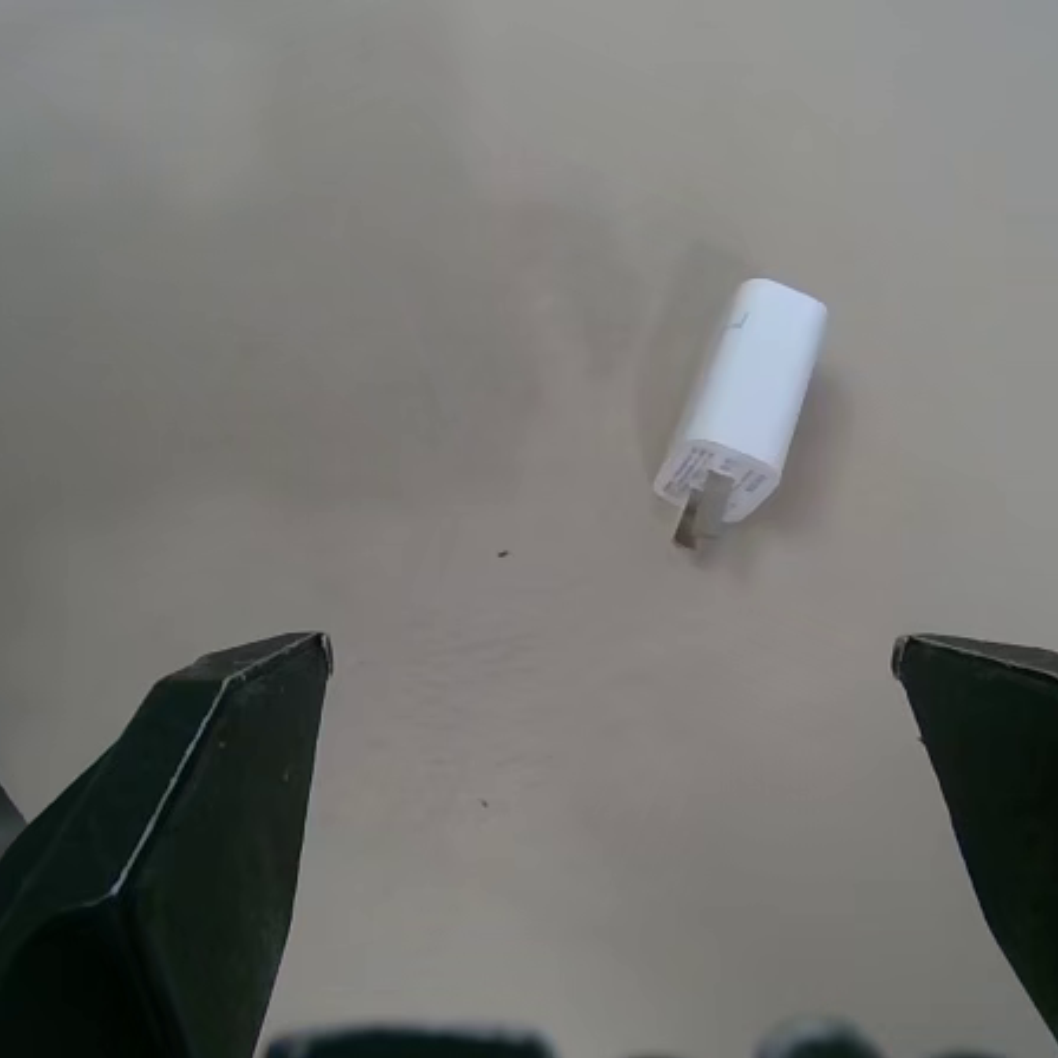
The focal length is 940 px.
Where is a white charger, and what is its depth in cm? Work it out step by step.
Pixel: (723, 466)
Opposite edges: (689, 545), (797, 291)
Span in the image = √((797 − 689)² + (545 − 291)²) = 276 px
Real span ≈ 6.9 cm
Depth = focal length × real span ÷ span in the image = 940 × 6.9 ÷ 276 = 23.5 cm
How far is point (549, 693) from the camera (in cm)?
22.0
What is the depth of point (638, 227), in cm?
26.4
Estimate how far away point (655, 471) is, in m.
0.242
